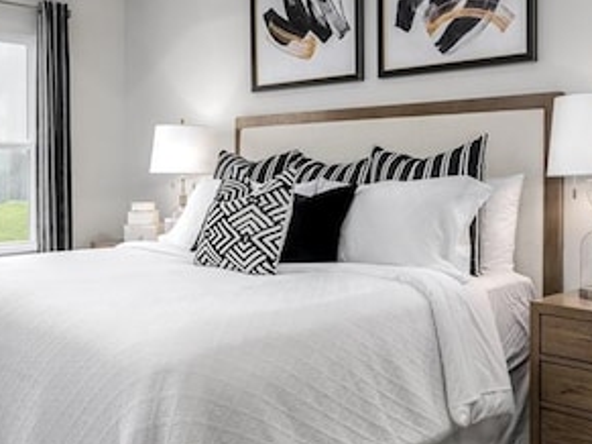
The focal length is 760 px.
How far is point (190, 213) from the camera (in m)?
3.60
